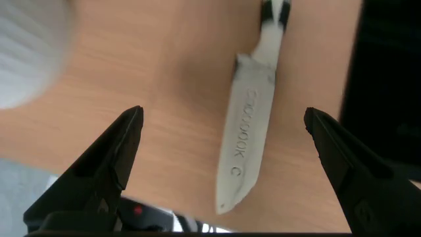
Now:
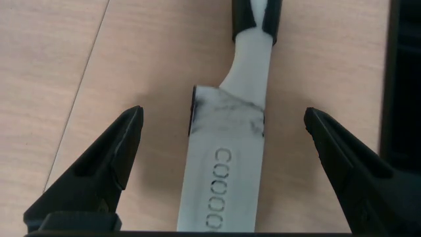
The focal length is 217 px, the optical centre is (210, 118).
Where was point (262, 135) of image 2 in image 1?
[274, 84]
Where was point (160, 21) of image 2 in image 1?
[215, 16]
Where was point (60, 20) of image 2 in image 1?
[154, 13]
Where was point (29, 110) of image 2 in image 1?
[136, 66]
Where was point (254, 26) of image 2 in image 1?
[272, 22]
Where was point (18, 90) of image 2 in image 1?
[130, 54]
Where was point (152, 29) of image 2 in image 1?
[209, 21]
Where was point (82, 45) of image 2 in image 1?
[168, 29]
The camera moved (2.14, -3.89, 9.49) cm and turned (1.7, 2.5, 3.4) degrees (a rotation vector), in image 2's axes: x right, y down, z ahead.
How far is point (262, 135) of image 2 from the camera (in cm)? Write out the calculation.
Match in image 1: (274, 84)
Lens distortion: small
With the camera's turn undone = (274, 84) rotated by (-1.7, -2.5, -3.4) degrees = (262, 88)
Parallax in y = 88 − 135 = -47 px
Pixels from centre = 88 − 118 = -30 px
Depth = (focal length × move down − pixels from centre × move ahead) ÷ parallax = (217 × (-3.89) − (-30) × 9.49) ÷ (-47) = (-844.13 − (-284.7)) ÷ (-47) = -559.43 ÷ (-47) = 11.9 cm
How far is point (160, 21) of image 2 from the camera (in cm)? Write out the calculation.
Match in image 1: (215, 16)
Lens distortion: small
With the camera's turn undone = (215, 16) rotated by (-1.7, -2.5, -3.4) degrees = (200, 24)
Parallax in x = 200 − 160 = 40 px
Pixels from centre = 200 − 210 = -10 px
Depth = (focal length × move right − pixels from centre × move ahead) ÷ parallax = (217 × 2.14 − (-10) × 9.49) ÷ 40 = (464.38 − (-94.9)) ÷ 40 = 559.28 ÷ 40 = 14.0 cm
